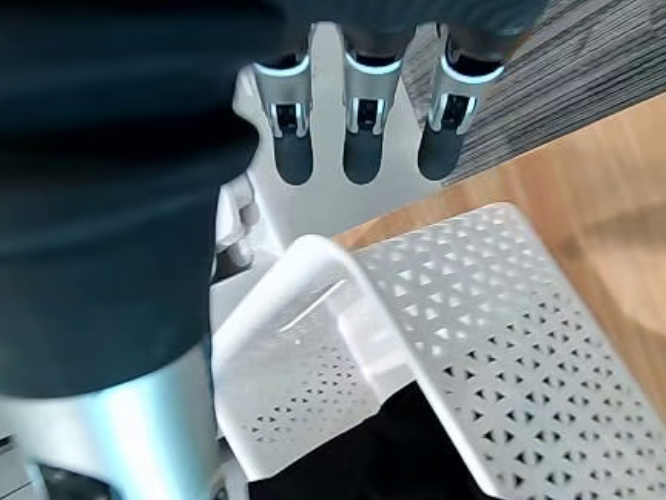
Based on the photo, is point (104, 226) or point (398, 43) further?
point (398, 43)

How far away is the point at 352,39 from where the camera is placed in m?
0.130

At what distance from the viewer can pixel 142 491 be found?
0.081 m

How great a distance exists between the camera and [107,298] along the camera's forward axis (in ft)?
0.200

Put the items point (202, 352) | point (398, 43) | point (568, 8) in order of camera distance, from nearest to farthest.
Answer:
1. point (202, 352)
2. point (398, 43)
3. point (568, 8)

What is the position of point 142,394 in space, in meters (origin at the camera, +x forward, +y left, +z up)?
(0.072, 0.030, -0.023)

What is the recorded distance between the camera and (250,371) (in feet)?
1.309

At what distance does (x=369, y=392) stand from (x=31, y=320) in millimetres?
405

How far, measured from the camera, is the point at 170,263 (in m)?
0.065

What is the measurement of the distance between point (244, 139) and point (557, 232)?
24.3 cm

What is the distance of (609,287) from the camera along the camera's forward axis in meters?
0.252

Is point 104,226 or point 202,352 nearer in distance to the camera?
point 104,226

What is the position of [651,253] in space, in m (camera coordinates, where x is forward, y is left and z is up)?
(0.234, -0.159, -0.002)

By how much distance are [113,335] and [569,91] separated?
1006 mm

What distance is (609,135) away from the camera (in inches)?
9.24

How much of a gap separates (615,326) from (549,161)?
97mm

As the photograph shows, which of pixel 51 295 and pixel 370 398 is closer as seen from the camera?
pixel 51 295

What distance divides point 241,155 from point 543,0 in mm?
54

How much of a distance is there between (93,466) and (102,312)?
0.031 meters

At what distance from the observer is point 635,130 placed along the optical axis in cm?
22.6

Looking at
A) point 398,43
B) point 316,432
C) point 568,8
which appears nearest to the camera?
point 398,43

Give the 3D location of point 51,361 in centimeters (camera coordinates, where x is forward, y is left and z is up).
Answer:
(6.4, 3.9, -1.6)

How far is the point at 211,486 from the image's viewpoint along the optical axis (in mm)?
96
